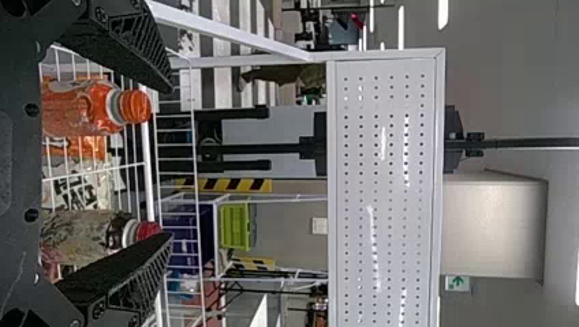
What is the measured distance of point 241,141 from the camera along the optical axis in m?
2.345

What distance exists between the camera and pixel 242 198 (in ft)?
7.389

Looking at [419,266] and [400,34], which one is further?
[400,34]

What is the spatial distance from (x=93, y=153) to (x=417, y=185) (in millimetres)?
573

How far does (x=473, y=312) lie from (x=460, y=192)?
161.1 centimetres

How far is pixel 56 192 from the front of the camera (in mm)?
492

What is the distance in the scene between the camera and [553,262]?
189.5cm

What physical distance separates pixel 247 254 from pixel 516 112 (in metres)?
2.405

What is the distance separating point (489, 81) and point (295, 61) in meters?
2.896

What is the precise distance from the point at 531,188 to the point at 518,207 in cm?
15.3

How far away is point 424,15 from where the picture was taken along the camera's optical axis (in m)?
4.891

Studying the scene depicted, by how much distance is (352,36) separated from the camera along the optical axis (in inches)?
252.44

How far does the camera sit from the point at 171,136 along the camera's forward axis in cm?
219.1

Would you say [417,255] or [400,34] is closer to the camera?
[417,255]

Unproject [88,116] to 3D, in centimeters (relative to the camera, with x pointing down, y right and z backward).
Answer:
(-4.9, -21.4, -31.2)

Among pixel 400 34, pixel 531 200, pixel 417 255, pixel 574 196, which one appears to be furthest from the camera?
pixel 400 34

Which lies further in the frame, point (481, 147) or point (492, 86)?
point (492, 86)

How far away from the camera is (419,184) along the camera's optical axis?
0.498 meters

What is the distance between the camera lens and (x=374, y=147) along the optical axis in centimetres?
50.0

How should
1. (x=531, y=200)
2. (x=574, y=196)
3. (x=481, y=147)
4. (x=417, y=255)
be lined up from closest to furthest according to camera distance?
(x=417, y=255) < (x=481, y=147) < (x=574, y=196) < (x=531, y=200)

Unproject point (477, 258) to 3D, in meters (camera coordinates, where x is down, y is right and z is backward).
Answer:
(0.671, 1.309, -2.045)

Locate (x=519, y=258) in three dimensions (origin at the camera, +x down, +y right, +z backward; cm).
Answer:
(65.8, 157.3, -200.2)

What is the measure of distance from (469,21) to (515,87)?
1.124 meters
